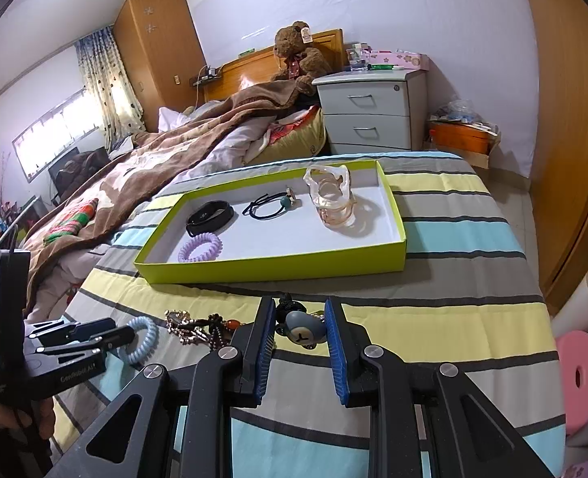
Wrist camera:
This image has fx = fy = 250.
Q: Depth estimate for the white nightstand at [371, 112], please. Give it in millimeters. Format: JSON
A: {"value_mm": 860}
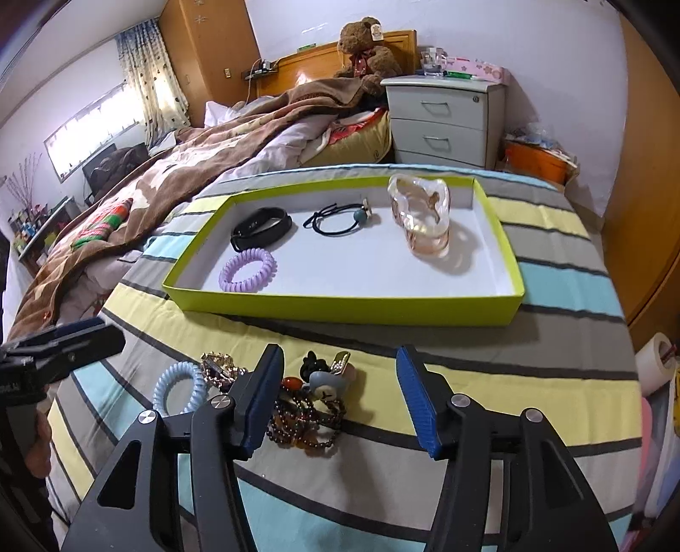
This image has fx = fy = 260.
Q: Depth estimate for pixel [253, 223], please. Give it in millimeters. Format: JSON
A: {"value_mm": 268}
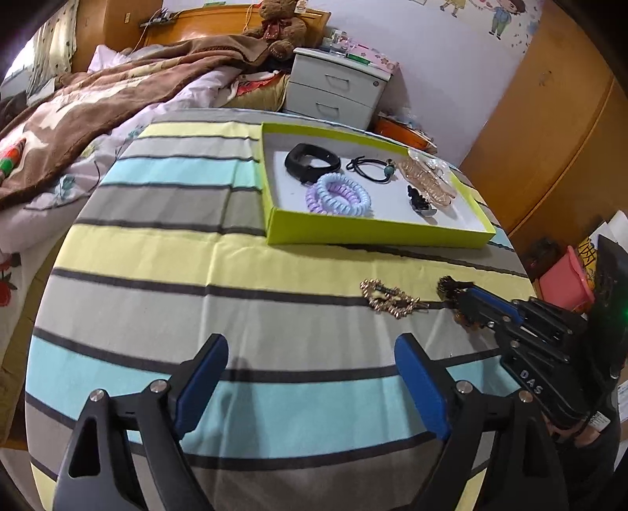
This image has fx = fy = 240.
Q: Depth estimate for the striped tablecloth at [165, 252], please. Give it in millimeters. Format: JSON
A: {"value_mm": 150}
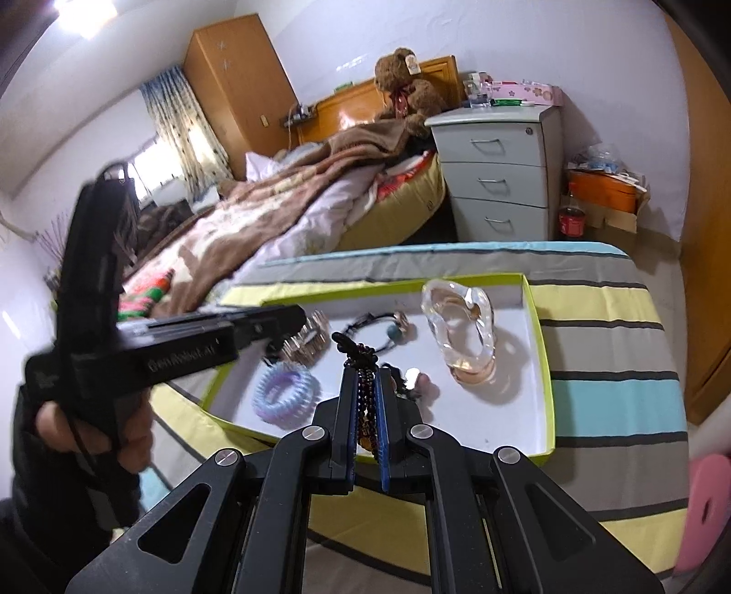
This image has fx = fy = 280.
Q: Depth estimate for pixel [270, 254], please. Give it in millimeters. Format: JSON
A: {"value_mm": 642}
